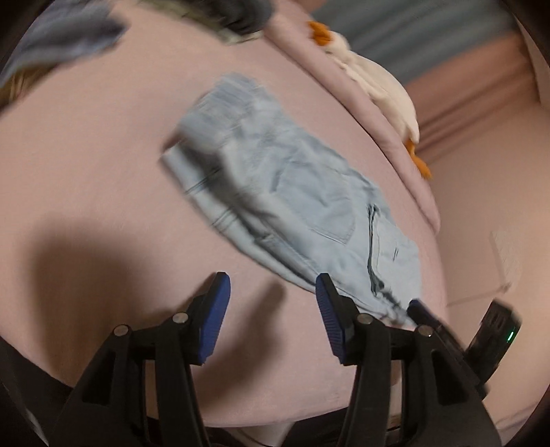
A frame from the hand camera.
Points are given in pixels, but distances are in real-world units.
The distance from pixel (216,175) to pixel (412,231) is 0.588 m.
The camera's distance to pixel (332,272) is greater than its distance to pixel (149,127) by 0.052 m.
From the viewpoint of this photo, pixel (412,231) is 0.524 m away.
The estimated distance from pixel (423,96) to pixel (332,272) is 1.539 m.
